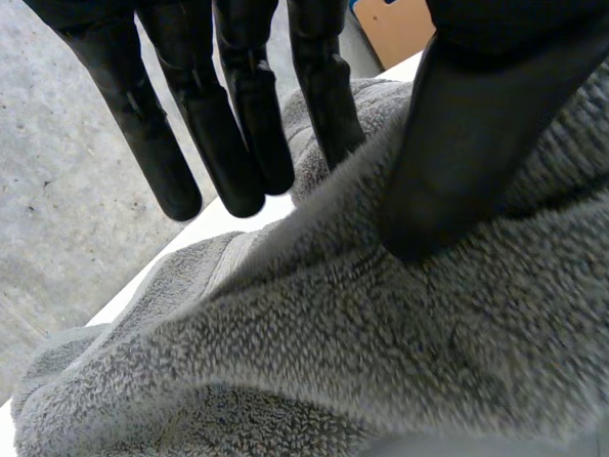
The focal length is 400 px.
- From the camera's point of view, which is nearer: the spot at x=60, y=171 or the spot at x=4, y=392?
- the spot at x=4, y=392
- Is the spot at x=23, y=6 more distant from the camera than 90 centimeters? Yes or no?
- no
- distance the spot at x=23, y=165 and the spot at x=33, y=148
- 3 centimeters
